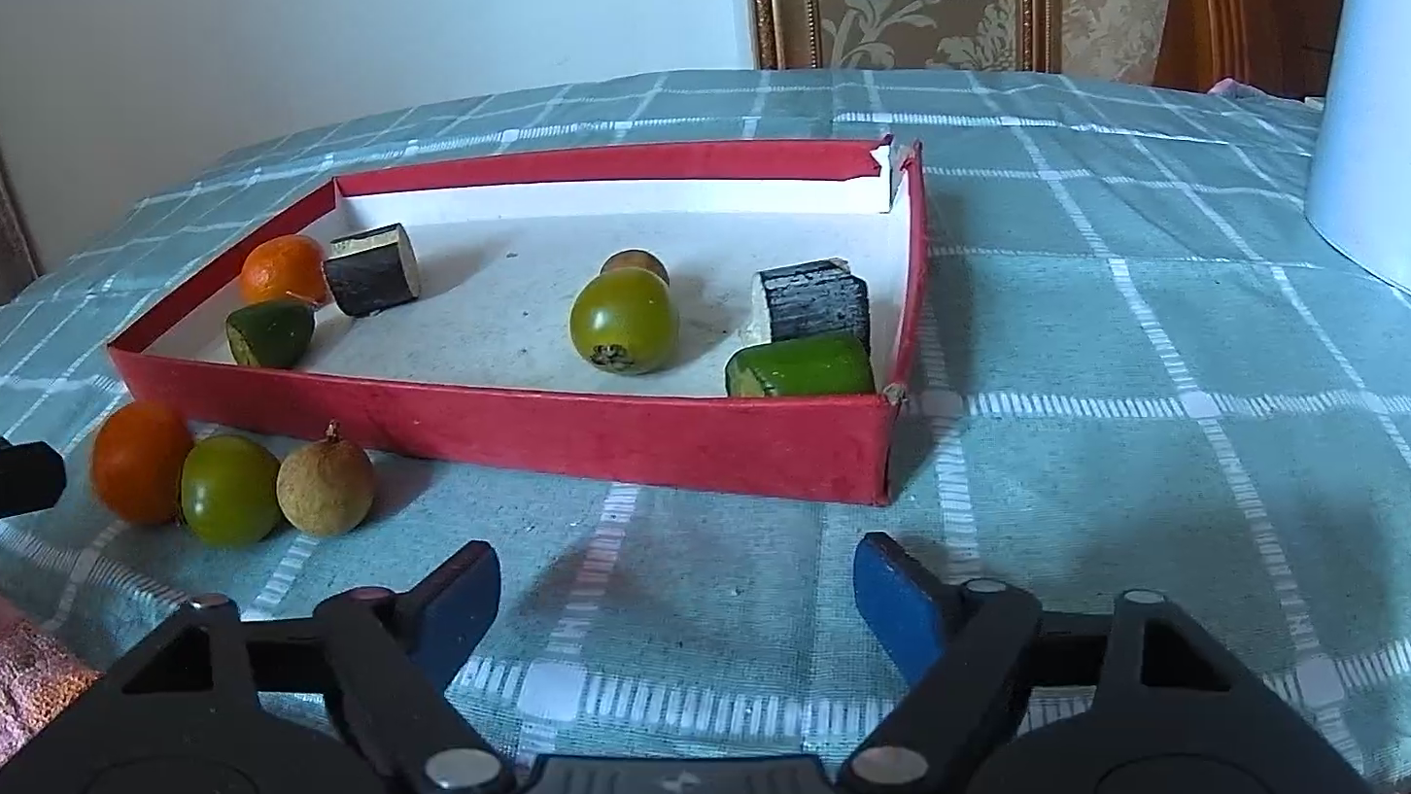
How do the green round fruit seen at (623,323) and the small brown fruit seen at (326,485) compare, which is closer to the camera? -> the small brown fruit
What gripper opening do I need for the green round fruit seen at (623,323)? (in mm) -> Around 34 mm across.
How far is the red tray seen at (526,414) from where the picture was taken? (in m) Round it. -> Around 0.18 m.
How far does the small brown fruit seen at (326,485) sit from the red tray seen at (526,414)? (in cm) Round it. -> Close to 6 cm.
